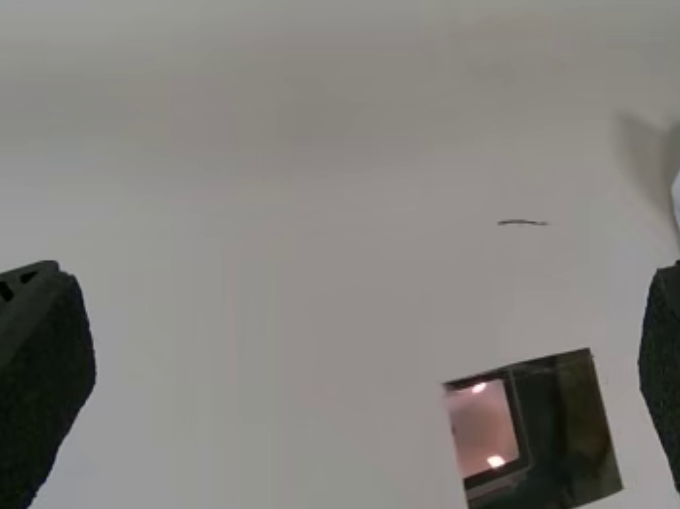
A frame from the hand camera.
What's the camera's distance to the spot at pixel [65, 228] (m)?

Roughly 0.255 meters.

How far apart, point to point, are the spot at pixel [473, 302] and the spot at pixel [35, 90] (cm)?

Roughly 17.3 centimeters.

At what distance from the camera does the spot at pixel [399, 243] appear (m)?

Roughly 0.289 meters.

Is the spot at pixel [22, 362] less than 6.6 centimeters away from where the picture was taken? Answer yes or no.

No.

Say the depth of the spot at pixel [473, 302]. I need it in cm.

Roughly 29.5 centimeters.

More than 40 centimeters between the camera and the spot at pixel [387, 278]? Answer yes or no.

No.

